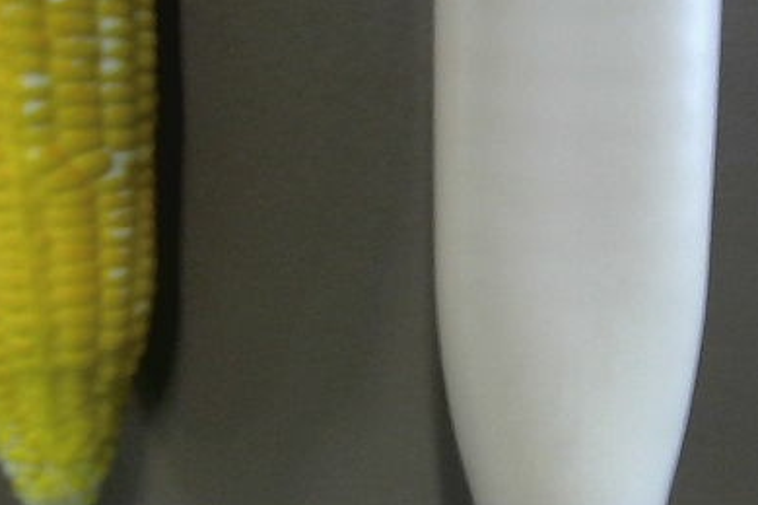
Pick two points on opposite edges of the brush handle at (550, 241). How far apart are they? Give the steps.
Physical size ≈ 3.5 cm
Opposite edges: (436, 241), (710, 243)
Size in pixels = √((710 - 436)² + (243 - 241)²) = 274 px
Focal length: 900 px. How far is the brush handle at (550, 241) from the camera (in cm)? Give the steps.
Distance = focal length · physical size / size in pixels = 900 · 3.5 / 274 = 11.5 cm
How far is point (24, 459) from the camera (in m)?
0.152
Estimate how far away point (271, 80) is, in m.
0.179
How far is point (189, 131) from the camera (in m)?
0.183
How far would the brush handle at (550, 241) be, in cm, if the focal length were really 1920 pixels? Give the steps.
Distance = focal length · physical size / size in pixels = 1920 · 3.5 / 274 = 24.5 cm
